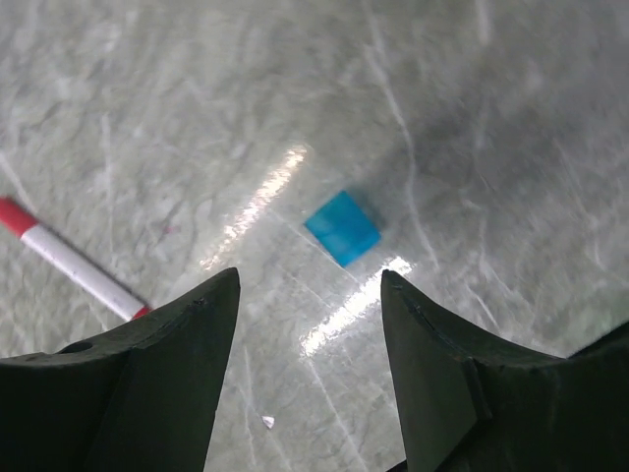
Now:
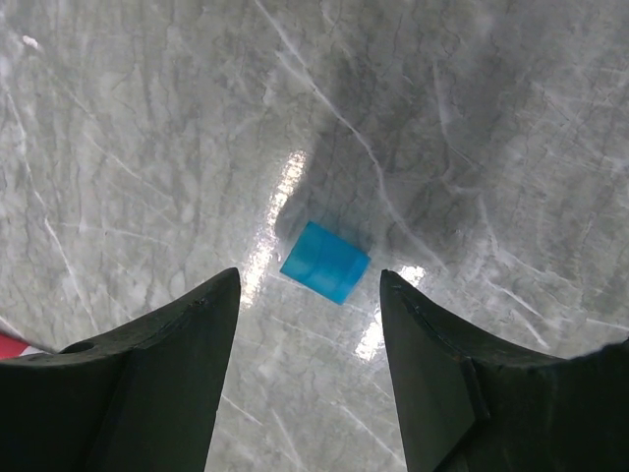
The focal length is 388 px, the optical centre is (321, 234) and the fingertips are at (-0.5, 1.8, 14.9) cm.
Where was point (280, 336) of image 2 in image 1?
[277, 283]
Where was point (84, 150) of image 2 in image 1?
[165, 67]
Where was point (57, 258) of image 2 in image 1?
[101, 152]
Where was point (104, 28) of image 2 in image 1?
out of view
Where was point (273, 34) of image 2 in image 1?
[367, 30]
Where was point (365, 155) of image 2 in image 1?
[406, 152]
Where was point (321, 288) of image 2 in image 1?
[333, 249]
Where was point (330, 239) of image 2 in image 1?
[354, 210]
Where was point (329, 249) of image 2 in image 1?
[351, 218]
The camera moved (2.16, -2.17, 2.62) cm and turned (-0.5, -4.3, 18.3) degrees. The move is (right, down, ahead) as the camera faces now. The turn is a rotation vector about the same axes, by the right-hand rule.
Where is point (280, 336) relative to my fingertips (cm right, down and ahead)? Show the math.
In image 1: (277, 283)
Lens distortion: small
Corrected for the turn = (277, 283) rotated by (0.5, 4.3, -18.3) degrees = (323, 286)
Disparity in y = 286 - 336 = -50 px
Pixels from centre = 286 - 234 = 52 px
Depth = (focal length × move down - pixels from centre × move ahead) / disparity = (388 × (-2.17) - 52 × 2.62) / (-50) = (-841.96 - 136.24) / (-50) = -978.2 / (-50) = 19.6 cm
Right of the camera = (x - centre x) × depth / focal length = (280 - 321) × 19.6 / 388 = -2.1 cm
Down from the camera = (y - centre y) × depth / focal length = (336 - 234) × 19.6 / 388 = 5.2 cm
Offset = (right, down, depth) - fingertips = (-2.1, 5.2, 19.6) - (-0.5, 1.8, 14.9) = (-1.6, 3.4, 4.7) cm
Would the fingertips close on that exact spot? no
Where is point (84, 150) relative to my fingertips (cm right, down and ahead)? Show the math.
In image 1: (165, 67)
Lens distortion: small
Corrected for the turn = (165, 67) rotated by (0.5, 4.3, -18.3) degrees = (154, 120)
Disparity in x = 154 - 84 = 70 px
Pixels from centre = 154 - 321 = -167 px
Depth = (focal length × move right - pixels from centre × move ahead) / disparity = (388 × 2.16 - (-167) × 2.62) / 70 = (838.08 - (-437.54)) / 70 = 1275.62 / 70 = 18.2 cm
Right of the camera ≈ -11.3 cm
Down from the camera ≈ -4.0 cm
Offset = (right, down, depth) - fingertips = (-11.3, -4.0, 18.2) - (-0.5, 1.8, 14.9) = (-10.8, -5.8, 3.3) cm
Would the fingertips close on that exact spot? no
